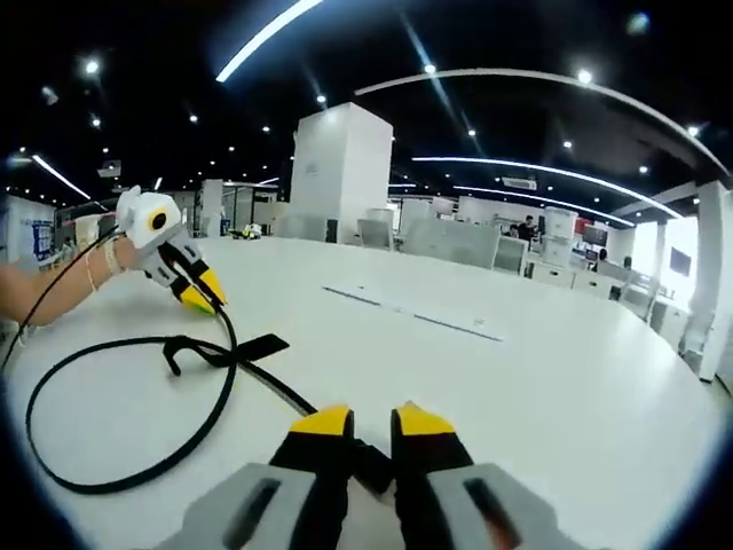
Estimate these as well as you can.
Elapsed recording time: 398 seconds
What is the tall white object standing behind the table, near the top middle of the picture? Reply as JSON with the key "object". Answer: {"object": "pillar"}
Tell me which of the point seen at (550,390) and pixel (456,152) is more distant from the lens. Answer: pixel (456,152)
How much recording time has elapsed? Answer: The elapsed recording time is 398 seconds.
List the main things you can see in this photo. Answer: white table, black cable, two grippers, person's arm, pillar, chairs, ceiling lights
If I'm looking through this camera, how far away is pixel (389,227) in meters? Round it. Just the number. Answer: 2.53
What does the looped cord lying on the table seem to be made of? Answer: It seems to be made of flexible black rubber or plastic.
